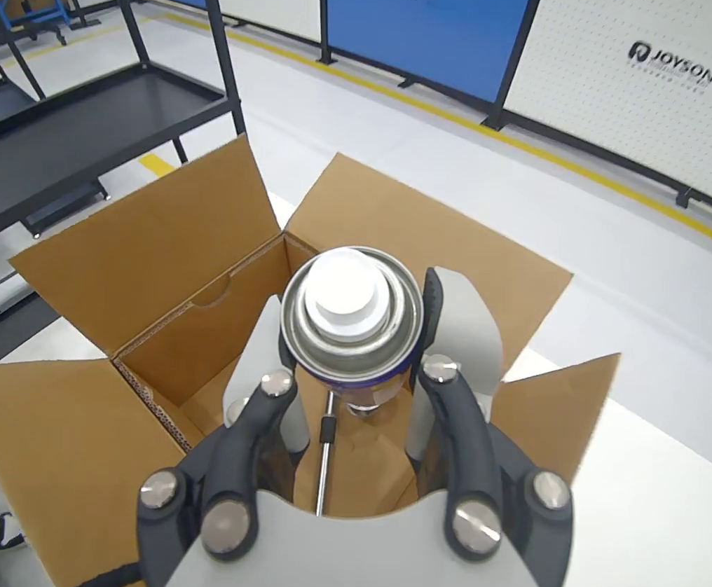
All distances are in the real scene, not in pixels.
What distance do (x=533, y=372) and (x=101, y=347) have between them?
52.9 cm

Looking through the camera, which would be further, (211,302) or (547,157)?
(547,157)

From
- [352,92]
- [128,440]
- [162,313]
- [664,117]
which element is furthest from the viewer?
[352,92]

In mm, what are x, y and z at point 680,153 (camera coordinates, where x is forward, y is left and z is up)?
(1641, -1718, 736)

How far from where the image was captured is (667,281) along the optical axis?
1.430m

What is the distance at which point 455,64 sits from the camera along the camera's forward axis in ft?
6.988

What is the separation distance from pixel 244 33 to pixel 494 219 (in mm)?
2904

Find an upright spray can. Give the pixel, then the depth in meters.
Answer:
[351, 319], 0.086 meters

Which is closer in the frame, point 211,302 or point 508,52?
point 211,302

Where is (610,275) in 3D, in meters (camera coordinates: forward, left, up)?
(1.439, -1.119, 0.062)

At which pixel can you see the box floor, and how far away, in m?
(365,457), 0.416 m

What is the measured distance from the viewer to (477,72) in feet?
6.799

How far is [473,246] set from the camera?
1.120ft

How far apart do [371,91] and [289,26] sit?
40.34 inches

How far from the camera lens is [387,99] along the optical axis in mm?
2291

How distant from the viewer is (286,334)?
95 millimetres

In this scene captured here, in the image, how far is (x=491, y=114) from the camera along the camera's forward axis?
2.155 meters

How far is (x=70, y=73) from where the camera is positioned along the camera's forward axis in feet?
8.002

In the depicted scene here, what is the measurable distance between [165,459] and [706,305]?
2.001 metres
